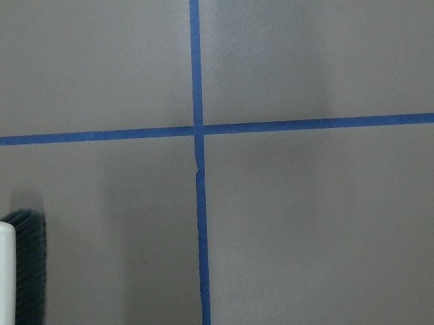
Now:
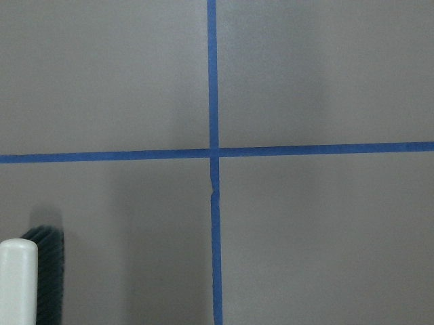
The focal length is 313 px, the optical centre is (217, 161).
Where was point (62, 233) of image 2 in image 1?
[43, 216]
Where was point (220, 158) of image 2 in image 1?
[205, 136]
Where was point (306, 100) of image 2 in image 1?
[293, 73]
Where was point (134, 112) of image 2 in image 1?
[115, 89]
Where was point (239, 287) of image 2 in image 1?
[226, 268]
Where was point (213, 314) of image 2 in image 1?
[201, 297]
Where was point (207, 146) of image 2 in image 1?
[191, 123]
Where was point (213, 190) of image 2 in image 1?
[198, 169]
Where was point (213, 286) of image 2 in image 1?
[199, 268]
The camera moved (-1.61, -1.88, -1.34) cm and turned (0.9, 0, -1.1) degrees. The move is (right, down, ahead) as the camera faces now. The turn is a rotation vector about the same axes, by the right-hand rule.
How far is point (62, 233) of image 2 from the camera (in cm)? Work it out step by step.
Match in image 1: (43, 216)
Lens distortion: small
With the camera's turn undone = (43, 216) rotated by (-0.9, 0, 1.1) degrees = (41, 218)
Parallax in x = 41 − 62 = -21 px
Pixels from centre = 41 − 217 = -176 px
Depth = (focal length × move right − pixels from centre × move ahead) / parallax = (313 × (-1.61) − (-176) × (-1.34)) / (-21) = (-503.93 − 235.84) / (-21) = -739.77 / (-21) = 35.2 cm
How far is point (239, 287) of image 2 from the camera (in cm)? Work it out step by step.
Match in image 1: (226, 268)
Lens distortion: small
With the camera's turn undone = (226, 268) rotated by (-0.9, 0, 1.1) degrees = (224, 274)
Parallax in x = 224 − 239 = -15 px
Pixels from centre = 224 − 217 = 7 px
Depth = (focal length × move right − pixels from centre × move ahead) / parallax = (313 × (-1.61) − 7 × (-1.34)) / (-15) = (-503.93 − (-9.38)) / (-15) = -494.55 / (-15) = 33.0 cm
